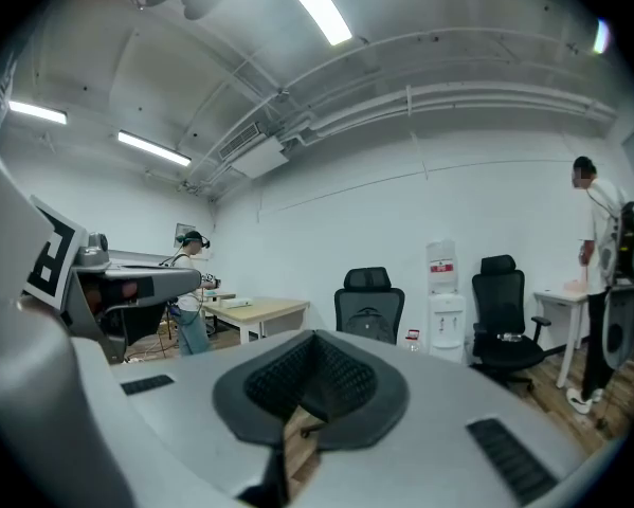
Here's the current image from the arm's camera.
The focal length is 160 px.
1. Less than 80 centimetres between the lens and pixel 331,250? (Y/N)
N
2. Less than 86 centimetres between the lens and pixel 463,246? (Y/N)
N
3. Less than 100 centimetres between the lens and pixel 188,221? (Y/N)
N
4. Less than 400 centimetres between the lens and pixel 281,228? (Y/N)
Y
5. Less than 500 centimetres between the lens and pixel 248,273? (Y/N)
Y
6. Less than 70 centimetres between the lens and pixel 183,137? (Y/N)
N
